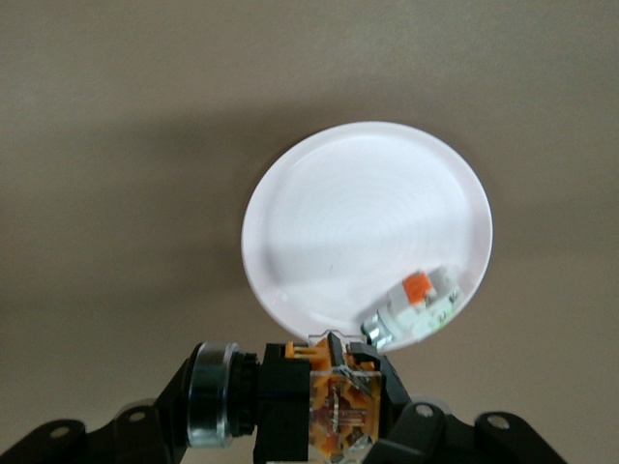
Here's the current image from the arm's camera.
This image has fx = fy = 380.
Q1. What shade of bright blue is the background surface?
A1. It's brownish beige, not blue.

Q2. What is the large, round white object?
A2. It is a plate.

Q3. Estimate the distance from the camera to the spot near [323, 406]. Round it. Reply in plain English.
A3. It's about 13 cm away.

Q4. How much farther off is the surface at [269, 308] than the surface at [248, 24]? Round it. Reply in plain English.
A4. 6 cm, approximately.

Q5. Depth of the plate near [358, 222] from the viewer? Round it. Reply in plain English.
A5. It's roughly 29 cm from the lens.

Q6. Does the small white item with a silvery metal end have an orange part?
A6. Yes, it has an orange part.

